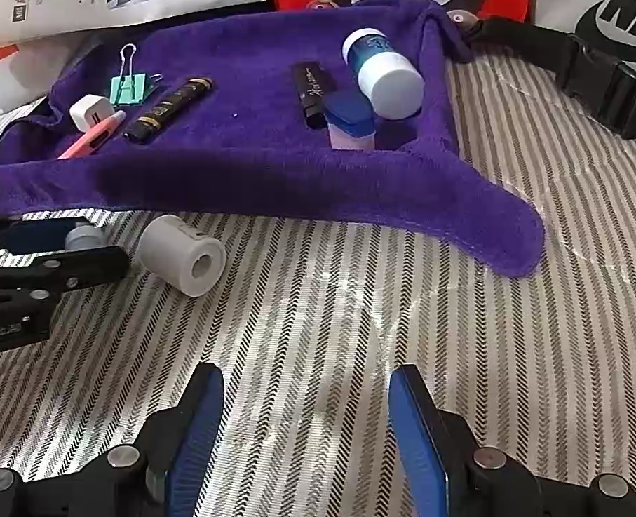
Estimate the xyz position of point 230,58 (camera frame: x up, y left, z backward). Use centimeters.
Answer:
(17.4, 7.5, -34.1)

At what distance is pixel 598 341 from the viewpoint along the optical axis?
0.485 feet

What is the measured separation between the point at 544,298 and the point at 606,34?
0.235 metres

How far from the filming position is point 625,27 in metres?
0.221

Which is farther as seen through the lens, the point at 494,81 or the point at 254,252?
the point at 494,81

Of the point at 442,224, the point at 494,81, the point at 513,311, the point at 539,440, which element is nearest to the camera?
the point at 539,440

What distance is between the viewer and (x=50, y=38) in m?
0.358

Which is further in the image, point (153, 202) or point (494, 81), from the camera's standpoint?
point (494, 81)

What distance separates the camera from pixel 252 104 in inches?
11.25

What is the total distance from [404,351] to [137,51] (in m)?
0.374

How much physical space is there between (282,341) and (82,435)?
98 mm

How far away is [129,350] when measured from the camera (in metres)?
0.179

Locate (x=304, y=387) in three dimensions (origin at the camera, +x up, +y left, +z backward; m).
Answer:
(-0.049, 0.005, -0.158)

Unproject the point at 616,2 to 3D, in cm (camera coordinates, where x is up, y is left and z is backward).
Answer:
(18.8, -21.9, -21.7)

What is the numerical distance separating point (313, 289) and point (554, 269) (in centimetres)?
11.0

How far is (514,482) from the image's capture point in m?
0.067

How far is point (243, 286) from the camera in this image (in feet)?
0.632

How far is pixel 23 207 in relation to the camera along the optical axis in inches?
10.18

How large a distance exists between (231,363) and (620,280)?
0.179 metres

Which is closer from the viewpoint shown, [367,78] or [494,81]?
[367,78]

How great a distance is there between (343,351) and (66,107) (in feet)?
1.063

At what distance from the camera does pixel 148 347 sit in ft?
0.586

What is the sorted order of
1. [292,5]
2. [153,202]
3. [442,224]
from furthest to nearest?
[292,5] → [153,202] → [442,224]
